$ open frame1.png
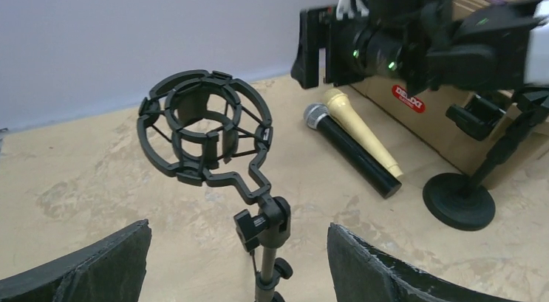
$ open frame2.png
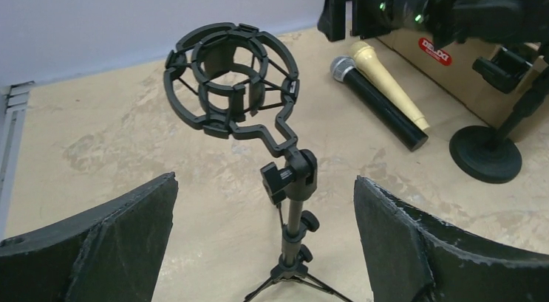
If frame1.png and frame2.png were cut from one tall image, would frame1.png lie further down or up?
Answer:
up
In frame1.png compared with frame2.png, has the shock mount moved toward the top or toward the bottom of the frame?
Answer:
toward the bottom
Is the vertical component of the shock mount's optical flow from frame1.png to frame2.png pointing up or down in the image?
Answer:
up
